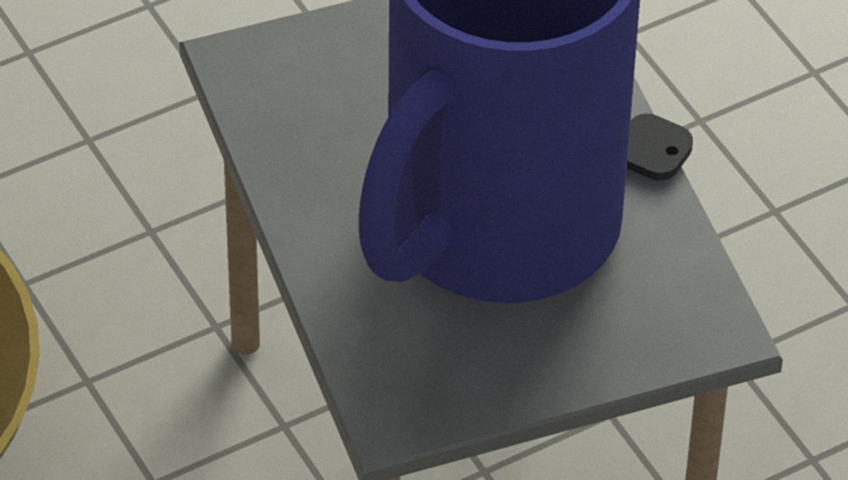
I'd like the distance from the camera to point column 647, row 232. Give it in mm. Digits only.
1129
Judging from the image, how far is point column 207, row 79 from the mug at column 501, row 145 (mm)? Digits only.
143
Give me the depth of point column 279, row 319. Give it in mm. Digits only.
1280
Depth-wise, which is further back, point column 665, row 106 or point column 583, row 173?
point column 665, row 106
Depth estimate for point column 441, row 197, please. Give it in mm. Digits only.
1084
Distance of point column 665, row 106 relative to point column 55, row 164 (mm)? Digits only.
218
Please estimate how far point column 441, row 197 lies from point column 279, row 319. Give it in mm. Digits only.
208
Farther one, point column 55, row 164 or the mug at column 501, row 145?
point column 55, row 164
